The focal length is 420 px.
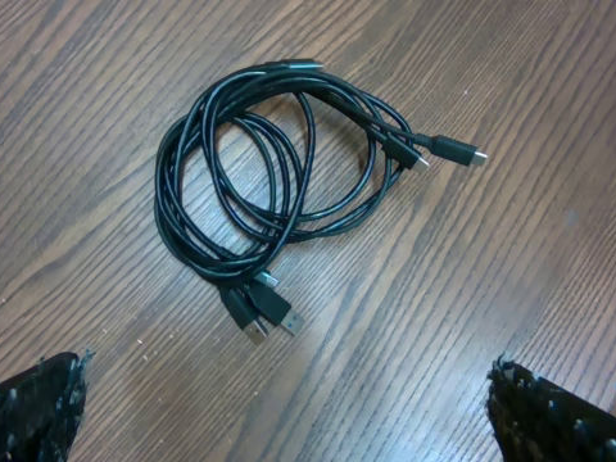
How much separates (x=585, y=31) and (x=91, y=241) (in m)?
0.400

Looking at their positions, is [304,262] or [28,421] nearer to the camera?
[28,421]

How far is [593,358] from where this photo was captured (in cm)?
29.7

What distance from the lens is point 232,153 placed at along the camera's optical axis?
28.4cm

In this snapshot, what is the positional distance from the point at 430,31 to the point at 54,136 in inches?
10.99

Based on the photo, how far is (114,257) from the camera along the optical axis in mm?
264

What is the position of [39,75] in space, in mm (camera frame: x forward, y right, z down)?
(274, -183, -106)

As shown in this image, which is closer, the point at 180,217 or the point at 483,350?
the point at 180,217

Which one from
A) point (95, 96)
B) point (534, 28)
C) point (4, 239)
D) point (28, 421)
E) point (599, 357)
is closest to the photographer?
point (28, 421)

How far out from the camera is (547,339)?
11.59 inches

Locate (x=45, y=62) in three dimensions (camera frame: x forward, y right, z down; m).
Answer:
(0.276, -0.179, -0.115)

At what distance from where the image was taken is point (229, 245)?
0.901ft

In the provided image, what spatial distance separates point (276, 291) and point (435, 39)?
22.2cm

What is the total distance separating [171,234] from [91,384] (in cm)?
10.5

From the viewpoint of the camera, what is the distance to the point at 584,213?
0.311m

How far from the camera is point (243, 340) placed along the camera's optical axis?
26.7 centimetres

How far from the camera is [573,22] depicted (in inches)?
13.11

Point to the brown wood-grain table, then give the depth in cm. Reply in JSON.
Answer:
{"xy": [36, 154], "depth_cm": 26.7}
